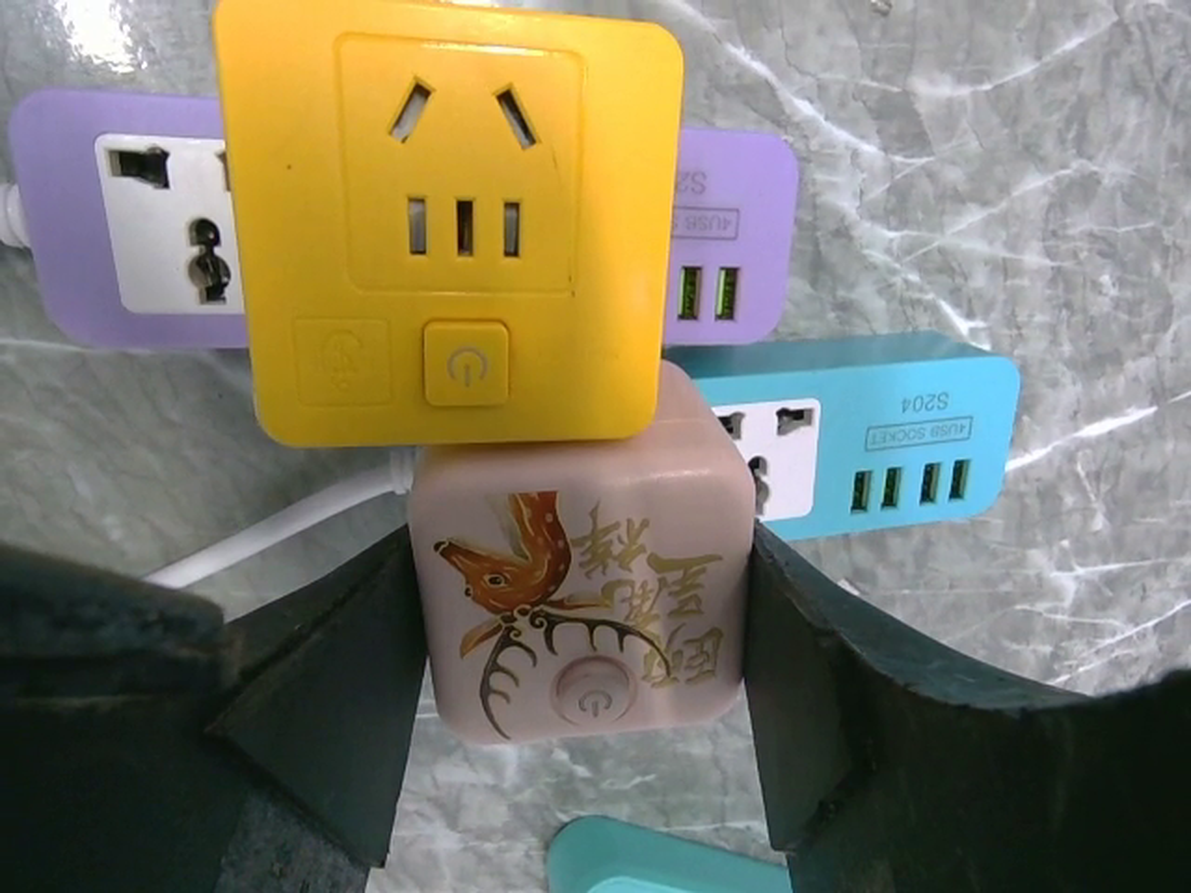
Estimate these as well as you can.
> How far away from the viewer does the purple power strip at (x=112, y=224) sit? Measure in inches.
5.2 in
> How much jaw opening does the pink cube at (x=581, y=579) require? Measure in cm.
5.4 cm
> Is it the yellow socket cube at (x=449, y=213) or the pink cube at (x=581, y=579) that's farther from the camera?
the pink cube
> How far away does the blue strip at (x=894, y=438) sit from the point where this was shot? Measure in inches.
7.3 in
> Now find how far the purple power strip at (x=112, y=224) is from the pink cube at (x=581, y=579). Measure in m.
0.108 m
